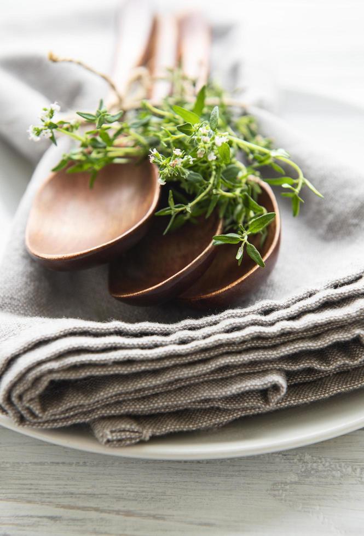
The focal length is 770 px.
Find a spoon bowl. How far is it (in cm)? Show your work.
Position in the image: (91, 215)
Edges: (27, 248), (157, 182)
Span in pixels = √((157 - 27)² + (248 - 182)²) = 146 px
True span ≈ 4.7 cm
Depth = focal length × true span / span in pixels = 770 × 4.7 / 146 = 24.8 cm
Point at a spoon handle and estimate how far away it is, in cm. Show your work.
Position in the image: (162, 55)
Edges: (157, 102), (167, 13)
Span in pixels = √((167 - 157)² + (102 - 13)²) = 90 px
True span ≈ 3.8 cm
Depth = focal length × true span / span in pixels = 770 × 3.8 / 90 = 32.5 cm
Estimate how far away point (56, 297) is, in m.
0.246
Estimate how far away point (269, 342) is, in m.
0.211
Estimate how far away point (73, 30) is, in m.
0.380
